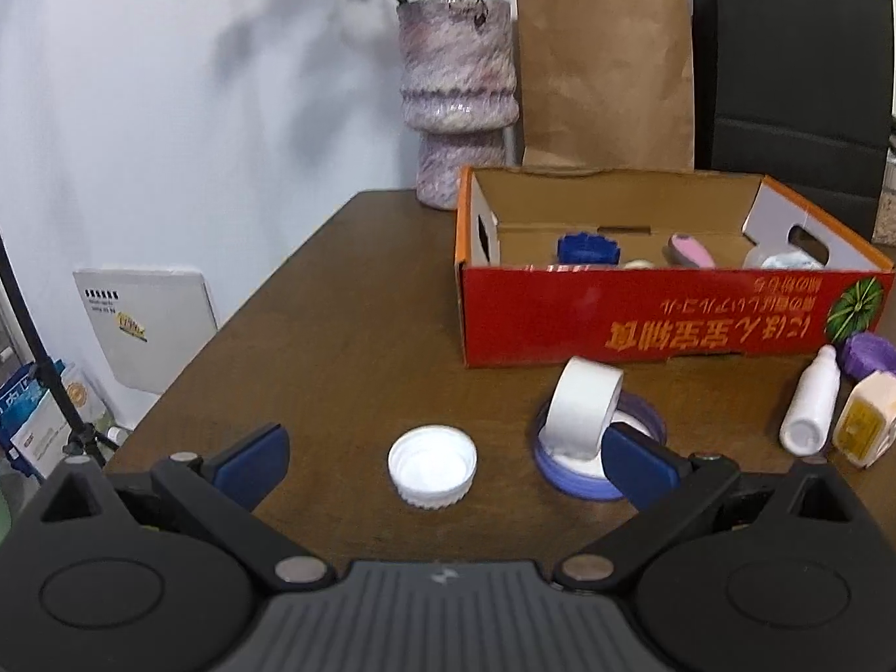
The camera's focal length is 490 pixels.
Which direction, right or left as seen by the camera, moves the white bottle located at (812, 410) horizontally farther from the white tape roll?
Right.
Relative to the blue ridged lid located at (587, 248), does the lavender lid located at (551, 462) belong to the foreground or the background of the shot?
The foreground.
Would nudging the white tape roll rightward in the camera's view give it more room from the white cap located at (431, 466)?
Yes.
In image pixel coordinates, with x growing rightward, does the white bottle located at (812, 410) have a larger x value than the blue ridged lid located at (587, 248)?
Yes.
